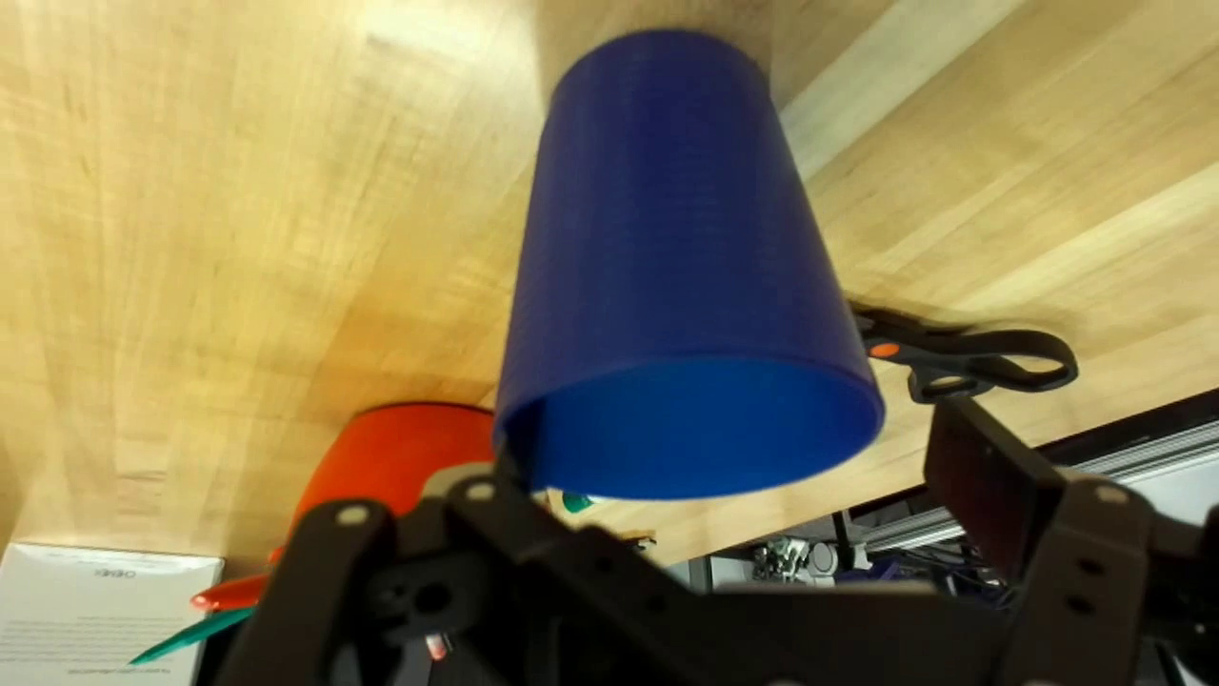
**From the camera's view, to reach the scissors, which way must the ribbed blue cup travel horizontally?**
right

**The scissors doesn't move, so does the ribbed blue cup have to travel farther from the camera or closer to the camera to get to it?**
farther

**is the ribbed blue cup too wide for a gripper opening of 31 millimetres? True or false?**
true

